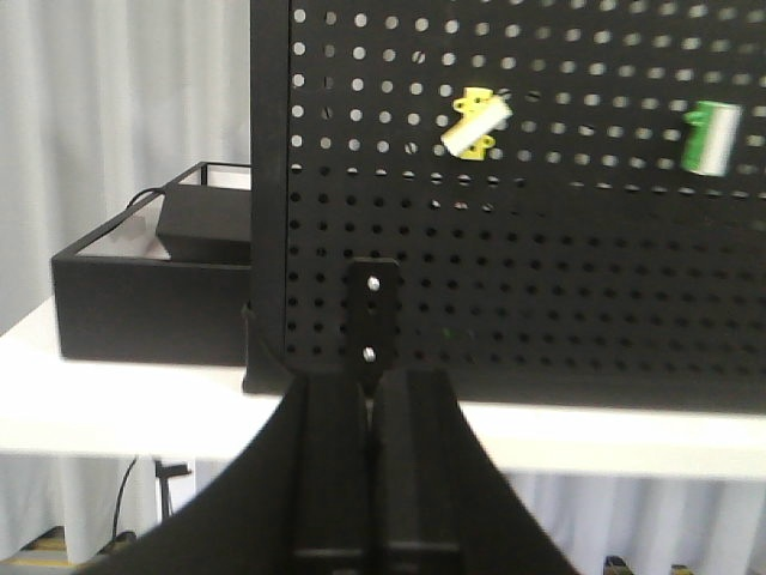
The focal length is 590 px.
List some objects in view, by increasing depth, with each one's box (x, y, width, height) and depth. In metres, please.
1. green and white object: [682, 101, 60, 76], 0.313 m
2. yellow pegboard holder: [452, 86, 44, 75], 0.313 m
3. black pegboard: [254, 0, 512, 410], 0.348 m
4. black metal bracket: [346, 259, 54, 138], 0.350 m
5. black metal bracket: [242, 304, 52, 91], 0.366 m
6. black open box: [51, 162, 199, 203], 0.384 m

